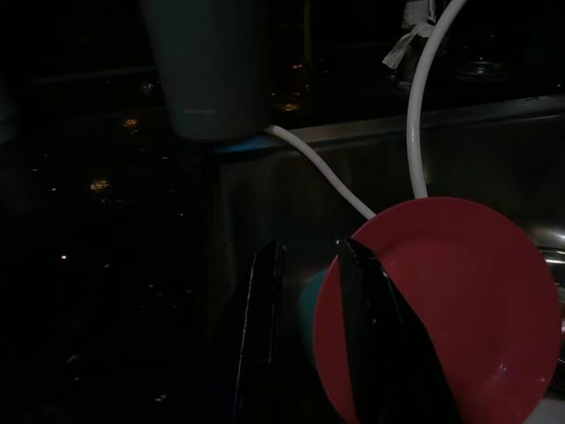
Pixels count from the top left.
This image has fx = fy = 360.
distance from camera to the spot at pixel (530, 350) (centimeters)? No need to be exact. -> 29 centimeters
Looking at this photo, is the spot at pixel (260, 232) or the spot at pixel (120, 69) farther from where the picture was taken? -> the spot at pixel (120, 69)
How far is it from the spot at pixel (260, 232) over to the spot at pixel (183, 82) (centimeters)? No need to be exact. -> 16 centimeters
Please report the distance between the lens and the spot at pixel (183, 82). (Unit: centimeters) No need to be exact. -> 32 centimeters
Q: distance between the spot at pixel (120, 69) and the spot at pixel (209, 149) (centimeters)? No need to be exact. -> 18 centimeters
